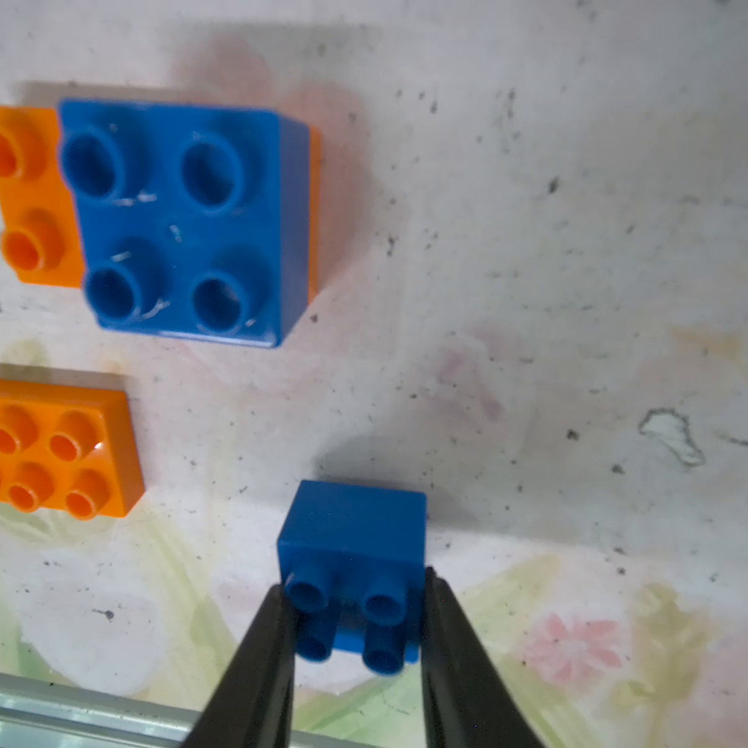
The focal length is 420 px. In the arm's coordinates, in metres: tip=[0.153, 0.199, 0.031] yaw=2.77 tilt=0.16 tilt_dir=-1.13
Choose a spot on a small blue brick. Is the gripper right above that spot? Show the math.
Small blue brick: at (352, 518)
Where the gripper would land: (354, 605)
Offset right in the picture ~ -0.002 m
Offset up in the picture ~ 0.019 m
Picture right, in the arm's axes = (cos(yaw), sin(yaw)) = (cos(2.77), sin(2.77)) = (-0.932, 0.363)
Picture up, in the arm's axes = (-sin(yaw), cos(yaw)) = (-0.363, -0.932)
Move = offset right * picture right + offset up * picture up = -0.002 * (-0.932, 0.363) + 0.019 * (-0.363, -0.932) = (-0.005, -0.018) m
New position = tip + move = (0.153, 0.199) + (-0.005, -0.018) = (0.148, 0.181) m
Distance to move = sqrt((-0.005)**2 + (-0.018)**2) = 0.019 m
Lined up (within 0.02 m)? 0.019 < 0.02, so yes
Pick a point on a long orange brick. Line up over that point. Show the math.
Long orange brick: at (9, 446)
Where the gripper would land: (354, 605)
Offset right in the picture ~ -0.089 m
Offset up in the picture ~ 0.027 m
Picture right, in the arm's axes = (cos(yaw), sin(yaw)) = (cos(2.77), sin(2.77)) = (-0.932, 0.363)
Picture up, in the arm's axes = (-sin(yaw), cos(yaw)) = (-0.363, -0.932)
Move = offset right * picture right + offset up * picture up = -0.089 * (-0.932, 0.363) + 0.027 * (-0.363, -0.932) = (0.073, -0.057) m
New position = tip + move = (0.153, 0.199) + (0.073, -0.057) = (0.226, 0.142) m
Distance to move = sqrt(0.073**2 + (-0.057)**2) = 0.093 m
Lined up before the move (within 0.02 m)? 0.093 >= 0.02, so no
